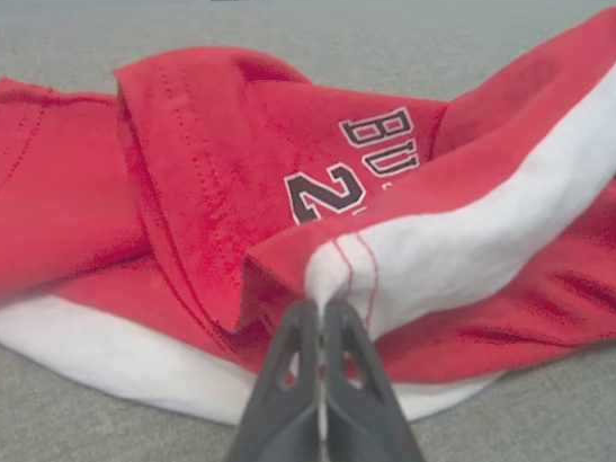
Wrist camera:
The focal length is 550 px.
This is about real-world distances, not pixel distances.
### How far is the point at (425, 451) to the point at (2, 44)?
0.264 m

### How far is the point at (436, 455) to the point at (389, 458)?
0.084 m

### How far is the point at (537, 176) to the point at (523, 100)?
0.046 m

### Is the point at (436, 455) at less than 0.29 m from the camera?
yes

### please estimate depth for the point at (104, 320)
0.146 m

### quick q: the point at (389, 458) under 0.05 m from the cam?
no

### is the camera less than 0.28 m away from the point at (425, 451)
yes

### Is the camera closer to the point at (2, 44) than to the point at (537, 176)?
no

